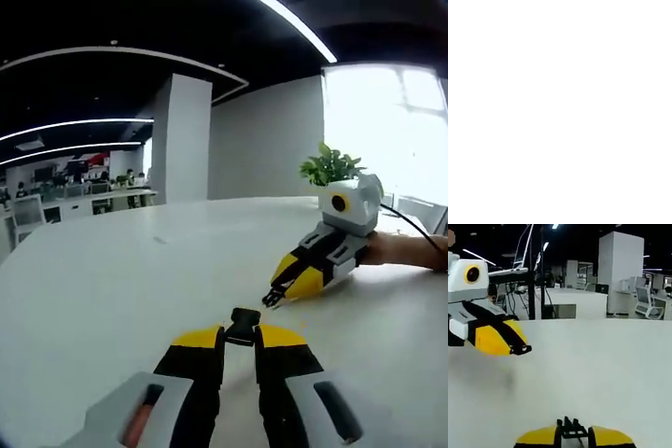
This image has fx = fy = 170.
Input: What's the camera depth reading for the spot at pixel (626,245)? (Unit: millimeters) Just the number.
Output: 4070
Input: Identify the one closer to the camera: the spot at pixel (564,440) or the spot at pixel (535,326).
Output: spot at pixel (564,440)
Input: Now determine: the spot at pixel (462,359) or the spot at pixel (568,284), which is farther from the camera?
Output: spot at pixel (568,284)
